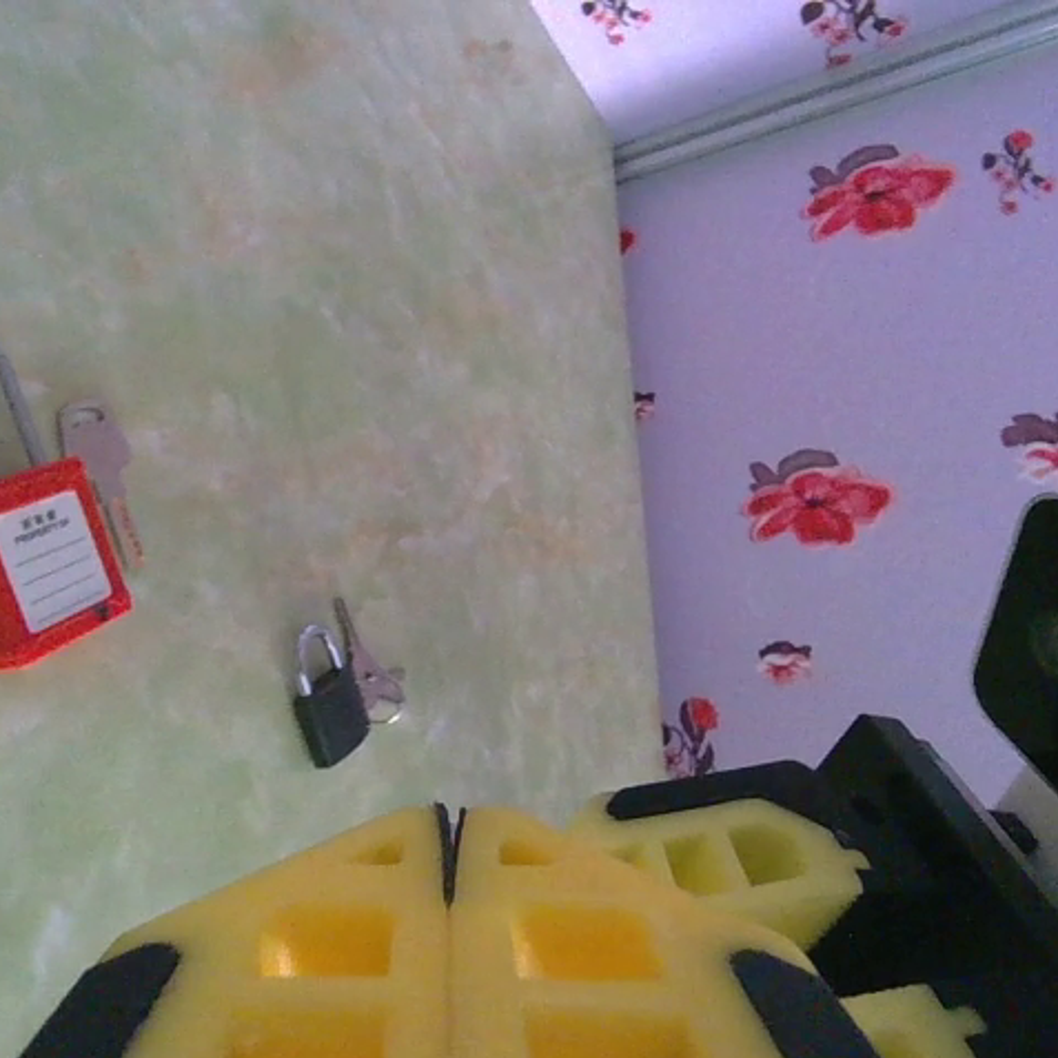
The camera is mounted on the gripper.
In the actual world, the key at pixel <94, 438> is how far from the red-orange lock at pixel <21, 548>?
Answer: Roughly 5.8 cm in a straight line.
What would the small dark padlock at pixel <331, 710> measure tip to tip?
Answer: 5.1 cm, roughly.
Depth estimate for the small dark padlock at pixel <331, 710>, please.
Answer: Maybe 32.9 cm.
